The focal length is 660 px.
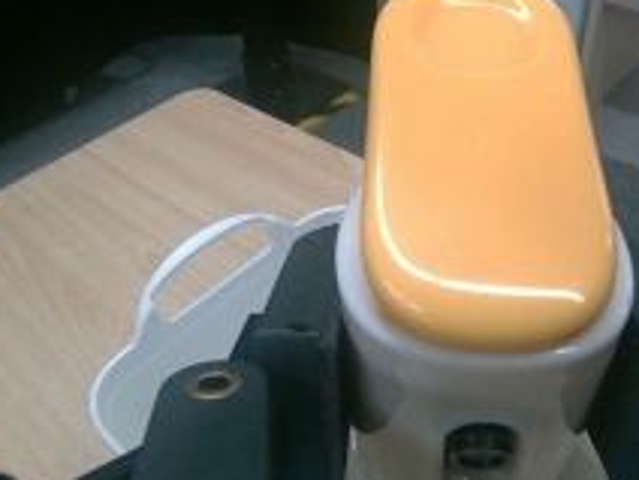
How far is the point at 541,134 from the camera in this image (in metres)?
0.077

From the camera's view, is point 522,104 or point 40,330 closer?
point 522,104

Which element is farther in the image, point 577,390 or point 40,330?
point 40,330

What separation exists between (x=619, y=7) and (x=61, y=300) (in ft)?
4.804

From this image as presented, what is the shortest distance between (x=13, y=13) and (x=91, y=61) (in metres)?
0.211

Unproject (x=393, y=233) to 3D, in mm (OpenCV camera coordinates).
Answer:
(8, -1, 70)

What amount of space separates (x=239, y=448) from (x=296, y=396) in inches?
0.62

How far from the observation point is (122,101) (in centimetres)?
174.3

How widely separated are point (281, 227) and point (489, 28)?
0.267 m

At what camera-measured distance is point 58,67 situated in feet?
5.291

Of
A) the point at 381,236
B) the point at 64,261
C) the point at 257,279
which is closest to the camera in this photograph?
the point at 381,236

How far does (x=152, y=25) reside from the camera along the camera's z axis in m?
1.738

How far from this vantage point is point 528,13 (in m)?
0.089

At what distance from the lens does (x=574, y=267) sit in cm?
6.7

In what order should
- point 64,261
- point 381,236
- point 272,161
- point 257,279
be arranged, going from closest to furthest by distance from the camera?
point 381,236 → point 257,279 → point 64,261 → point 272,161

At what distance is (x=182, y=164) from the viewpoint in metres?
0.578

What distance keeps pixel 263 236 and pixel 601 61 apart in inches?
52.68

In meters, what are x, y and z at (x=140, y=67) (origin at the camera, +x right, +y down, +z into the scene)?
(-0.479, -0.468, 1.848)

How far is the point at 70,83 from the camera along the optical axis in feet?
5.408

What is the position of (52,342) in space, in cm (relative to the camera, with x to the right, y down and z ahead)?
(-17.0, 6.6, 44.8)

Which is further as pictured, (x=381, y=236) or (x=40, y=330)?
(x=40, y=330)

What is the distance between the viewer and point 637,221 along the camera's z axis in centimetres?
132.5

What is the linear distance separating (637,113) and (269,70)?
94.8 centimetres
